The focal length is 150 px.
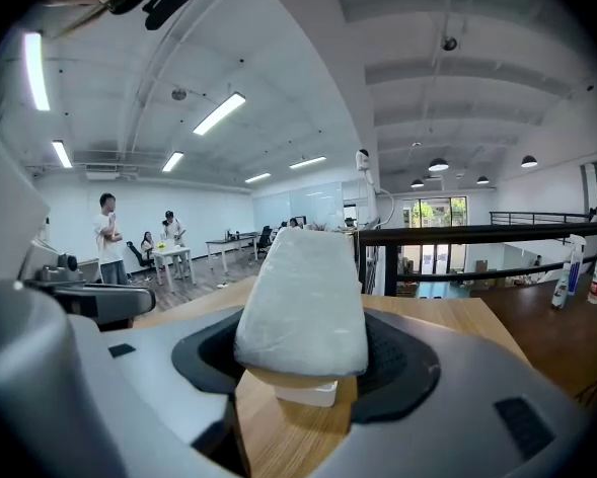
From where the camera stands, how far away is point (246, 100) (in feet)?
7.99

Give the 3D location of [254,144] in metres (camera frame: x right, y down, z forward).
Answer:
(-1.378, -2.947, 4.243)

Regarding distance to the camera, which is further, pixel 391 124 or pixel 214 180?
pixel 214 180

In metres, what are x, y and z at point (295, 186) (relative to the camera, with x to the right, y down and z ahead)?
(-0.124, -2.025, 5.752)

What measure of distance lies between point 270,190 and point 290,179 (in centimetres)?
99.5

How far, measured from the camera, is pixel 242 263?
425.7 cm

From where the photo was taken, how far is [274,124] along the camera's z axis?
3386mm

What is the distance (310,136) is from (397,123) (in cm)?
245.6

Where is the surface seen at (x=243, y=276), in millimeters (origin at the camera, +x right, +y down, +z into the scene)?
(-1178, 819, 3169)

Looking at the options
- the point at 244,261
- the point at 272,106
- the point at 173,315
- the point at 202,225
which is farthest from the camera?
the point at 202,225

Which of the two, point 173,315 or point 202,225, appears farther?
point 202,225

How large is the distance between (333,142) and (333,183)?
4.667 ft

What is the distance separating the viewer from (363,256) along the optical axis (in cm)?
72.4

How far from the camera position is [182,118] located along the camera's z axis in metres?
2.43

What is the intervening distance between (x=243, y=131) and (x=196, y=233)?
12.351ft

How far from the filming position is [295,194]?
5.76 meters

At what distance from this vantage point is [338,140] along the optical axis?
4.26m

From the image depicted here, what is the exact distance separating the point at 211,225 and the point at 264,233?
2.25 meters

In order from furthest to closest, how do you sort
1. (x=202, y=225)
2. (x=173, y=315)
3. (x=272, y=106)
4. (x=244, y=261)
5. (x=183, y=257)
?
(x=202, y=225) > (x=244, y=261) > (x=183, y=257) > (x=272, y=106) > (x=173, y=315)

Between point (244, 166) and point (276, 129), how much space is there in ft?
8.45

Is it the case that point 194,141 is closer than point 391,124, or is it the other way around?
point 391,124

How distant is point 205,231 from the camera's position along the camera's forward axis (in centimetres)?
520.8

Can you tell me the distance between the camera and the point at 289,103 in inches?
106.26
